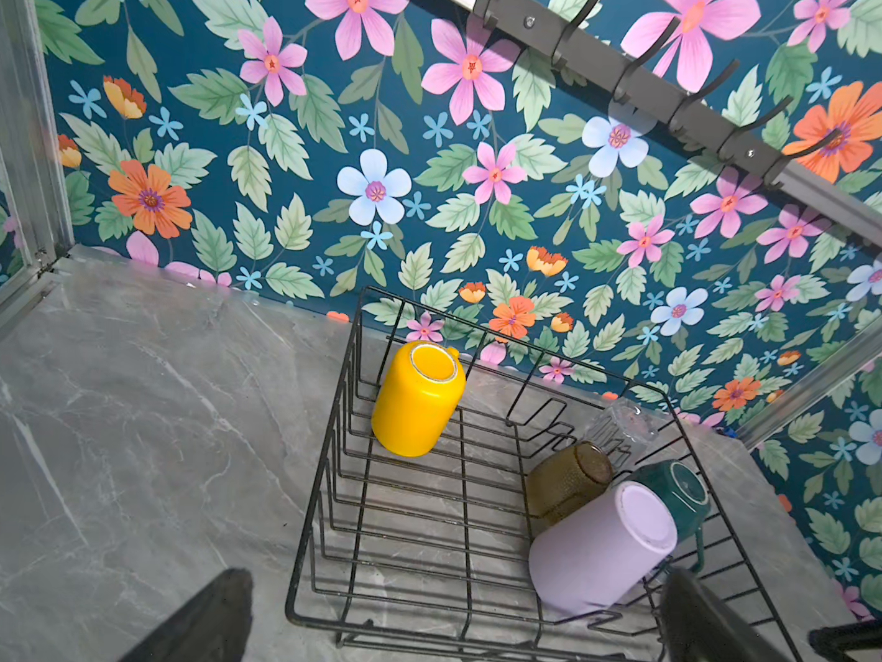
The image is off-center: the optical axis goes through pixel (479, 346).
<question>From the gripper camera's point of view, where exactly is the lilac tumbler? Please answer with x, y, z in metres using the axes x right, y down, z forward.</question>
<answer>0.126, 0.148, 0.348</answer>
